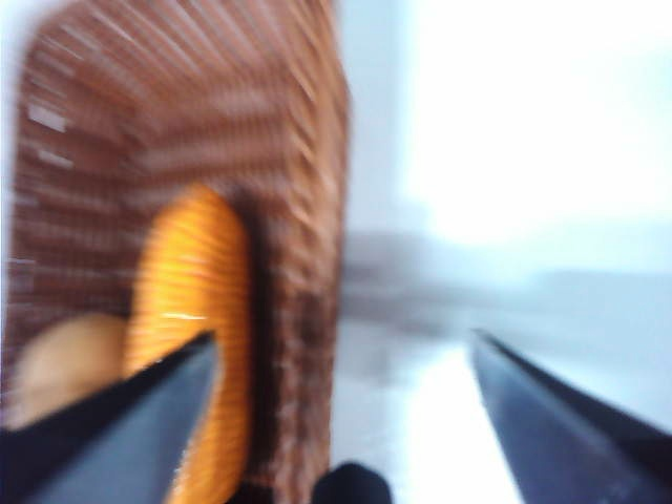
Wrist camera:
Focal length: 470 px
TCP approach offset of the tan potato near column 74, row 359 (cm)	6.5
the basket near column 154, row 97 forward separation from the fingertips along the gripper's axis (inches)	6.9
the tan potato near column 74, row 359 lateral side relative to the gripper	left
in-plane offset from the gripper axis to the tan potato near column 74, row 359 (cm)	11.4 left; 4.3 down
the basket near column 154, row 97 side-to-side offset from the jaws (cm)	10.6 left
